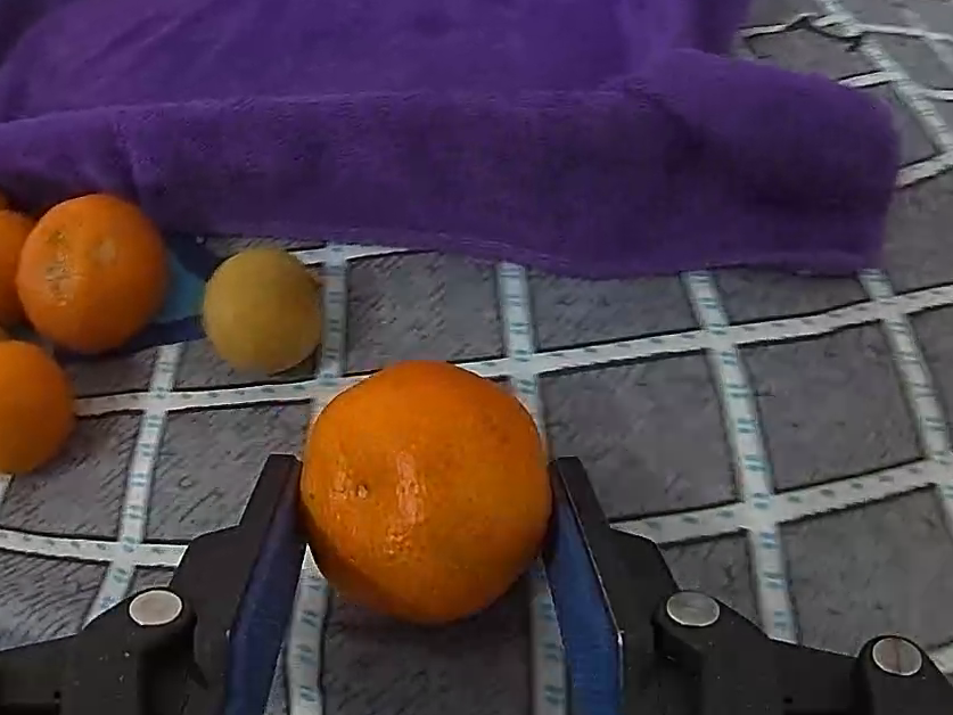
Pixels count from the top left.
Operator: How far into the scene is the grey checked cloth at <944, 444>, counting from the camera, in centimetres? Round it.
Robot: About 11 cm from the camera.
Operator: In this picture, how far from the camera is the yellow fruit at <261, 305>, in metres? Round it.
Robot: Around 0.15 m.
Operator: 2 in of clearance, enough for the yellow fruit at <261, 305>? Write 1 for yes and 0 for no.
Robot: 1
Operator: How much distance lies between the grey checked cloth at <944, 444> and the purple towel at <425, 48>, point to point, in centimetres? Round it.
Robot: Around 19 cm.
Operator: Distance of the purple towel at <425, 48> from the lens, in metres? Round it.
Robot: Estimated at 0.22 m.
